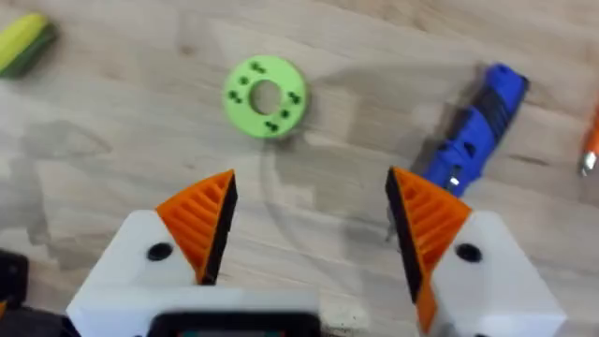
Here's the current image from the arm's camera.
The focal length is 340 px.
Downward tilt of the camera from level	78°
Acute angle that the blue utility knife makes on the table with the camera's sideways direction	62°
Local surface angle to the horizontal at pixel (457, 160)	13°
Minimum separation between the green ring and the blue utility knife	0.143 m
